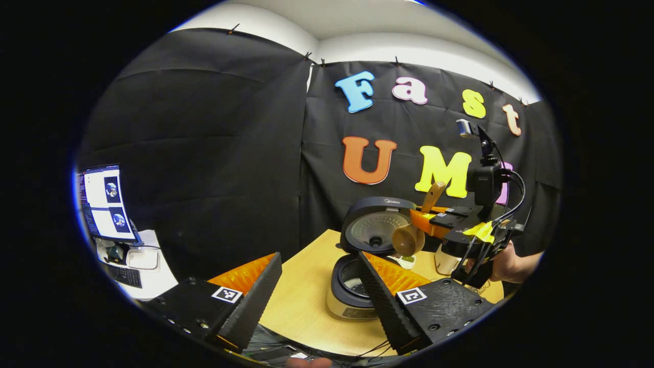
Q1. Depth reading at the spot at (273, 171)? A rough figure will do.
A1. Around 87 centimetres.

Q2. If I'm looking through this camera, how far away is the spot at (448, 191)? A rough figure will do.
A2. 73 centimetres, roughly.

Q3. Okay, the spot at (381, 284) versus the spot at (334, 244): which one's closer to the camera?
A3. It's the spot at (381, 284).

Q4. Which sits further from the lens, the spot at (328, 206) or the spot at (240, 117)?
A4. That would be the spot at (328, 206).

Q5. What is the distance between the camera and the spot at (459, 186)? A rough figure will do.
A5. I'd estimate 69 centimetres.

